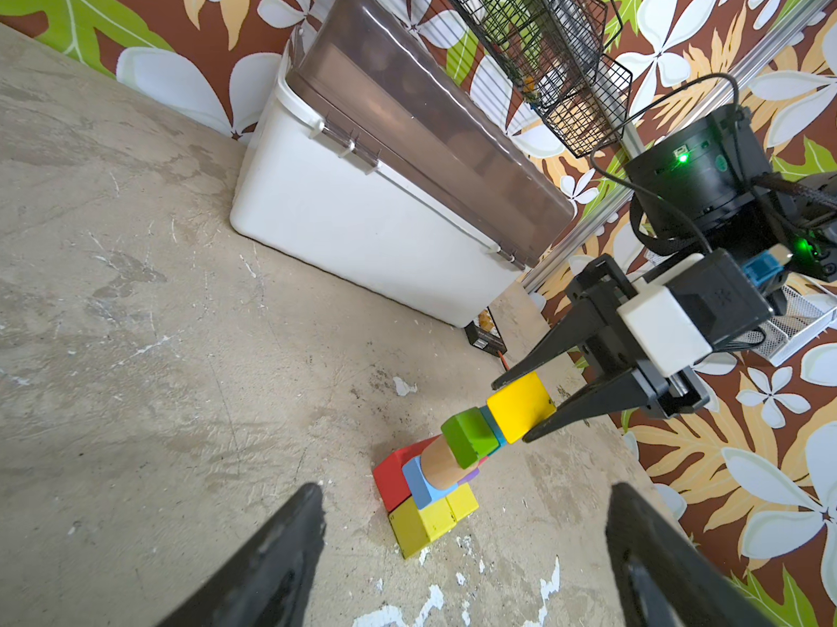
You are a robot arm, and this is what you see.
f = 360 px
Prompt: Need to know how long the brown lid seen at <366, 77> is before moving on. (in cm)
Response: Probably 30.4 cm.

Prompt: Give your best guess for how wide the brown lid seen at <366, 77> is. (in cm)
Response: I'd put it at 8.6 cm.

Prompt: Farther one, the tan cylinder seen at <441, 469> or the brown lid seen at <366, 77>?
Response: Farther: the brown lid

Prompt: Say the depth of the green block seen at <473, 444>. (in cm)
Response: It's 22.9 cm away.

